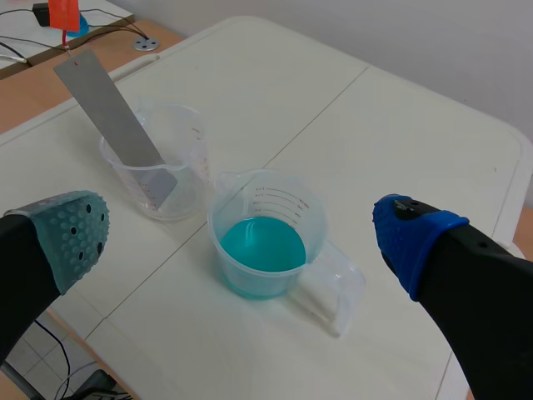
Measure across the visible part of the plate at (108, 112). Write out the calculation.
Actual span: about 14.2 cm
Edges: (68, 58), (163, 201)
Apparent span = sqrt((163 - 68)^2 + (201 - 58)^2) = 172 px
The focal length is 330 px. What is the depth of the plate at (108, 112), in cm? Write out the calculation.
Distance = focal length * actual span / apparent span = 330 * 14.2 / 172 = 27.2 cm
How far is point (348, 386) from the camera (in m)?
0.265
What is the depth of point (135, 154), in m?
0.309
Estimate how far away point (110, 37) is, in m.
0.914
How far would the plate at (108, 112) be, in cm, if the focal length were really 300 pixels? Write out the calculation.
Distance = focal length * actual span / apparent span = 300 * 14.2 / 172 = 24.8 cm
